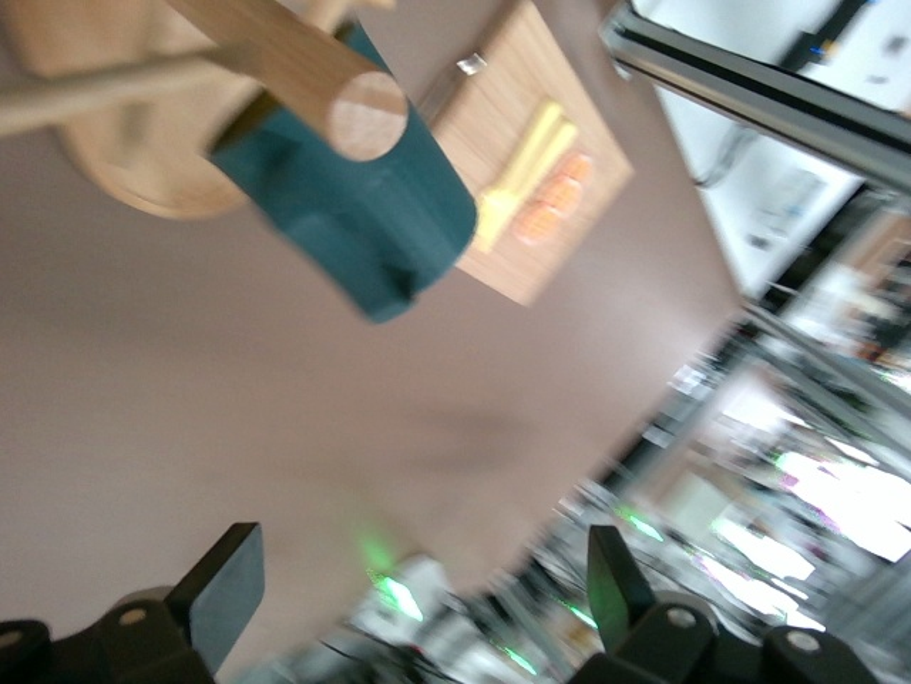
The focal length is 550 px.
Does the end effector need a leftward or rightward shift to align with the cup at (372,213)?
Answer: left
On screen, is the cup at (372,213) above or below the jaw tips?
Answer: above
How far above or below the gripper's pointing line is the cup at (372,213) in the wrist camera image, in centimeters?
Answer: up 11.0 centimetres
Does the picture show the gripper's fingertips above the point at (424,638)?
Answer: yes
